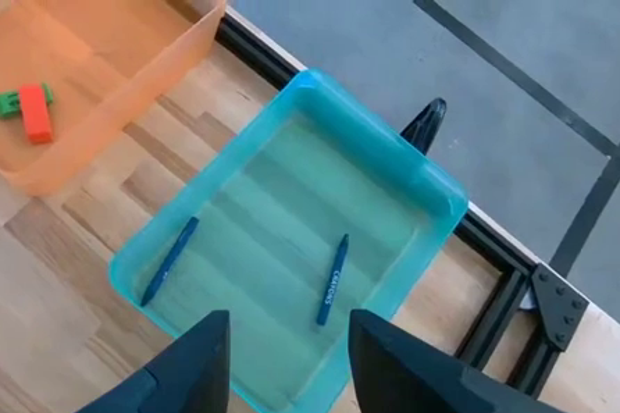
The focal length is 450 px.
From the gripper's fingertips, is the red eraser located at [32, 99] at most 17 centimetres away in a straight line? Nope
For the red eraser, the stationary target, which direction must the teal bin located at [317, 178] be moved horizontally in the image? Left
Would moving the gripper ahead by 67 centimetres leave its fingertips short of the teal bin located at [317, 178]? Nope
If the robot picked up the teal bin located at [317, 178] and carried it over to the red eraser, would it move up or down in the image? Up
